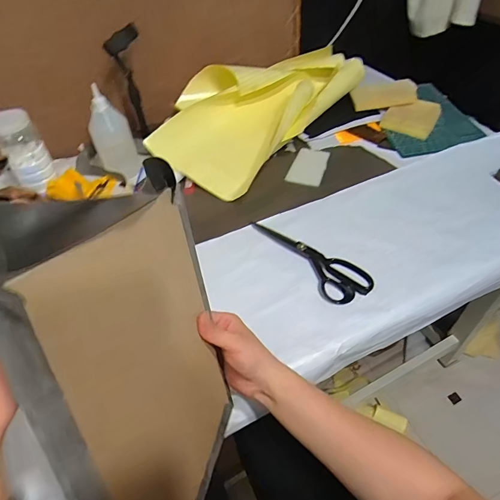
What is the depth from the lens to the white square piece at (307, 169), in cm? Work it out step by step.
Edges: (311, 149), (302, 185)
Physical span across the view ≈ 8.2 cm
Span in the image = sqrt((311 - 302)^2 + (185 - 149)^2) = 37 px
Focal length ≈ 380 px
Depth = focal length * physical span / span in the image = 380 * 8.2 / 37 = 84.2 cm
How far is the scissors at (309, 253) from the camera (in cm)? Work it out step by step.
Edges: (252, 224), (374, 285)
Physical span across the view ≈ 23.5 cm
Span in the image = sqrt((374 - 252)^2 + (285 - 224)^2) = 136 px
Depth = focal length * physical span / span in the image = 380 * 23.5 / 136 = 65.7 cm
